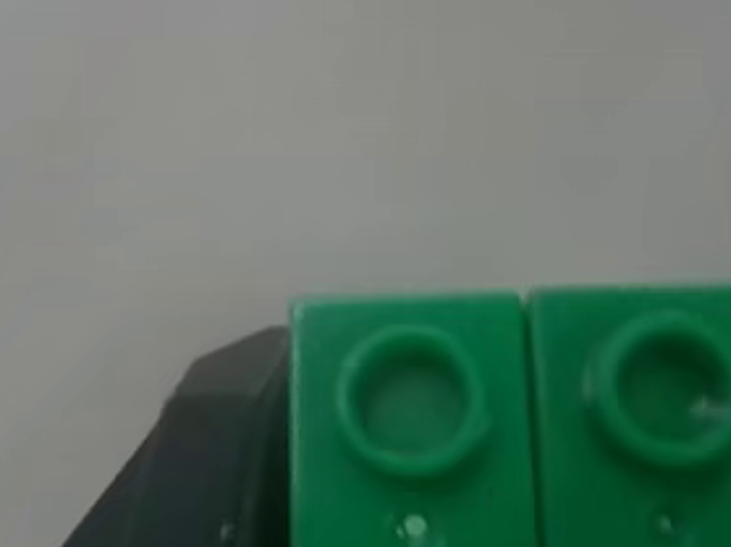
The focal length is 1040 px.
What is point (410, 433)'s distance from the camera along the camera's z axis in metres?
0.074

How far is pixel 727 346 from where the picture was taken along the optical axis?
72 millimetres

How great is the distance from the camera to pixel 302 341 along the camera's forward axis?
0.076 m

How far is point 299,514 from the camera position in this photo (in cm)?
7.2

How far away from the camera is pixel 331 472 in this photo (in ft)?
0.239

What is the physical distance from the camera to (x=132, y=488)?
0.234 feet

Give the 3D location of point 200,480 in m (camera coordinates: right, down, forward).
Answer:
(-0.011, 0.014, 0.071)

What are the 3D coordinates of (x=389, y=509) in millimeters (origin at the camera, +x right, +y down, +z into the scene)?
(2, 16, 72)

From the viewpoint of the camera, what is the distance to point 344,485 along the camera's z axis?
2.86 inches

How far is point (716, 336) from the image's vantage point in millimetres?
72

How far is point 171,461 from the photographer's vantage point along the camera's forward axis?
7.2 cm
